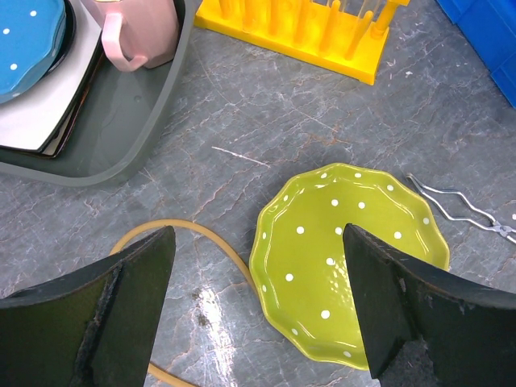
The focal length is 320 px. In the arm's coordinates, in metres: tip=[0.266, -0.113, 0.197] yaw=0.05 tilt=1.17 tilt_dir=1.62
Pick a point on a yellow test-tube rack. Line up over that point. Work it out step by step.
Yellow test-tube rack: pixel (328, 38)
Spot straight below the gripper: (260, 263)
Gap right in the image: about 0.076 m
Gap up in the image: about 0.244 m
Image right, in the arm's axes = (cos(yaw), sin(yaw)) = (cos(0.05), sin(0.05)) = (0.999, 0.050)
Image up, in the arm's axes = (-sin(yaw), cos(yaw)) = (-0.050, 0.999)
Move = gap right * image right + gap up * image up = 0.076 * (0.999, 0.050) + 0.244 * (-0.050, 0.999) = (0.064, 0.248) m
Goal = tip + move = (0.266, -0.113) + (0.064, 0.248) = (0.330, 0.135) m
Distance to move = sqrt(0.064^2 + 0.248^2) = 0.256 m
Lined up before the move (within 0.02 m)? 0.256 >= 0.02, so no
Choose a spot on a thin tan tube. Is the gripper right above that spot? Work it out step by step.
Thin tan tube: pixel (160, 374)
Spot straight below the gripper: (260, 263)
Gap right in the image: about -0.097 m
Gap up in the image: about -0.102 m
Image right, in the arm's axes = (cos(yaw), sin(yaw)) = (cos(0.05), sin(0.05)) = (0.999, 0.050)
Image up, in the arm's axes = (-sin(yaw), cos(yaw)) = (-0.050, 0.999)
Move = gap right * image right + gap up * image up = -0.097 * (0.999, 0.050) + (-0.102) * (-0.050, 0.999) = (-0.092, -0.107) m
Goal = tip + move = (0.266, -0.113) + (-0.092, -0.107) = (0.174, -0.220) m
Distance to move = sqrt((-0.092)^2 + (-0.107)^2) = 0.141 m
Lined up (within 0.02 m)? 0.141 >= 0.02, so no
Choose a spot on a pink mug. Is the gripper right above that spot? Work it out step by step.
Pink mug: pixel (140, 28)
Spot straight below the gripper: (260, 263)
Gap right in the image: about -0.116 m
Gap up in the image: about 0.218 m
Image right, in the arm's axes = (cos(yaw), sin(yaw)) = (cos(0.05), sin(0.05)) = (0.999, 0.050)
Image up, in the arm's axes = (-sin(yaw), cos(yaw)) = (-0.050, 0.999)
Move = gap right * image right + gap up * image up = -0.116 * (0.999, 0.050) + 0.218 * (-0.050, 0.999) = (-0.127, 0.212) m
Goal = tip + move = (0.266, -0.113) + (-0.127, 0.212) = (0.139, 0.099) m
Distance to move = sqrt((-0.127)^2 + 0.212^2) = 0.247 m
Lined up (within 0.02 m)? 0.247 >= 0.02, so no
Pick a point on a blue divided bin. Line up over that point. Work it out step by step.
Blue divided bin: pixel (486, 22)
Spot straight below the gripper: (260, 263)
Gap right in the image: about 0.261 m
Gap up in the image: about 0.268 m
Image right, in the arm's axes = (cos(yaw), sin(yaw)) = (cos(0.05), sin(0.05)) = (0.999, 0.050)
Image up, in the arm's axes = (-sin(yaw), cos(yaw)) = (-0.050, 0.999)
Move = gap right * image right + gap up * image up = 0.261 * (0.999, 0.050) + 0.268 * (-0.050, 0.999) = (0.247, 0.281) m
Goal = tip + move = (0.266, -0.113) + (0.247, 0.281) = (0.513, 0.168) m
Distance to move = sqrt(0.247^2 + 0.281^2) = 0.374 m
Lined up before the move (within 0.02 m)? 0.374 >= 0.02, so no
